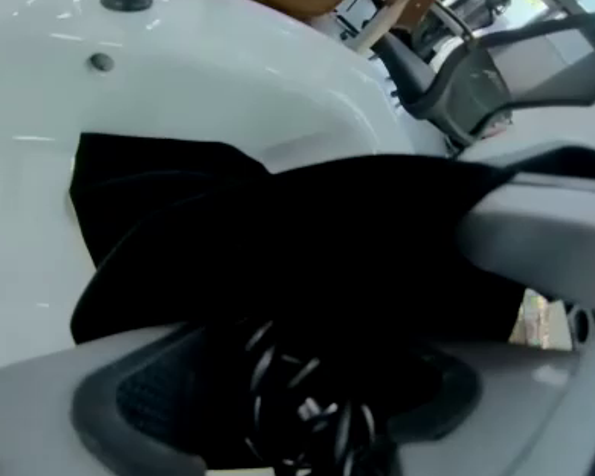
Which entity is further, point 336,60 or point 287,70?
point 336,60

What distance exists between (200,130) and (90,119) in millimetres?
111

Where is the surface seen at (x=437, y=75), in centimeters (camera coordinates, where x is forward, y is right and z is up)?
(51.8, 41.5, 45.0)

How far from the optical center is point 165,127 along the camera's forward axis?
192 millimetres

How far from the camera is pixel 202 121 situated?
202 mm

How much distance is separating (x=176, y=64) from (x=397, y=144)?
270mm

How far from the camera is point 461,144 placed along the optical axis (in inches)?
31.37

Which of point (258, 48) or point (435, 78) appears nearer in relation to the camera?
point (258, 48)

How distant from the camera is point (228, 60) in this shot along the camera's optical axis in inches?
6.21

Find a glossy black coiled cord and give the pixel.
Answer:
(316, 430)

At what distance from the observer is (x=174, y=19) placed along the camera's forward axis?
12.8 centimetres

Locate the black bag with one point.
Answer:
[276, 231]

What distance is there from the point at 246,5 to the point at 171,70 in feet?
0.420

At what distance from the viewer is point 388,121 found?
0.914 ft

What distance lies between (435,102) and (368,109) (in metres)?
0.493

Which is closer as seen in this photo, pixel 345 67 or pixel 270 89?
pixel 270 89

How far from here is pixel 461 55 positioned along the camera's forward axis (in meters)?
0.438

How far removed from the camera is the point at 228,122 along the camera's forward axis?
0.701ft

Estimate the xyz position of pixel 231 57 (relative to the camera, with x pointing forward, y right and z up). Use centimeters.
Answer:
(15.9, -5.6, 15.8)
